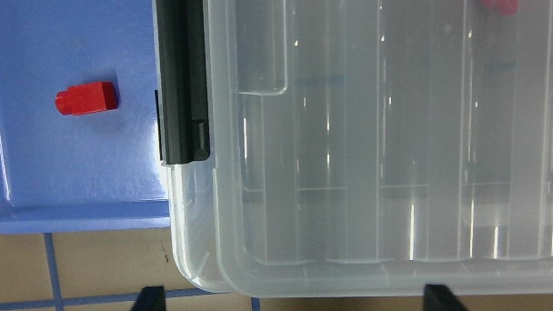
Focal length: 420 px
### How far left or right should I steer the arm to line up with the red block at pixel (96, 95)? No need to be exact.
19 cm to the left.

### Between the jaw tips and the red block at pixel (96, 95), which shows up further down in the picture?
The jaw tips.

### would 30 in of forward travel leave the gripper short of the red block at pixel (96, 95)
no

